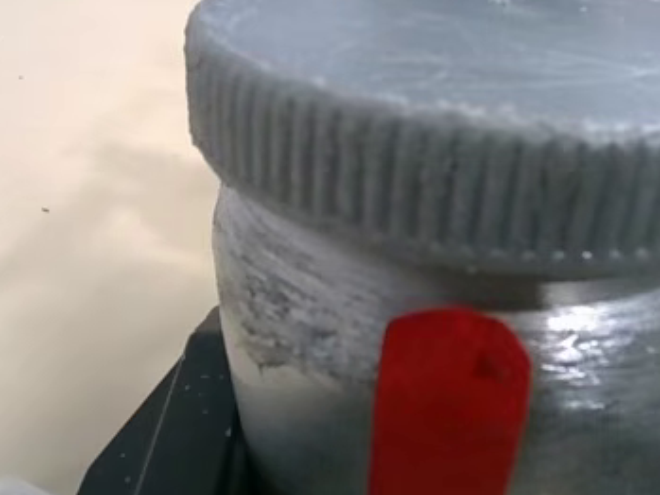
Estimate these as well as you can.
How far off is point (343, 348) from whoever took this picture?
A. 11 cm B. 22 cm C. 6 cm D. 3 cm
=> C
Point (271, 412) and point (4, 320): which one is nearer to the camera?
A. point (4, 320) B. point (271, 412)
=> B
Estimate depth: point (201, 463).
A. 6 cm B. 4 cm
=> A
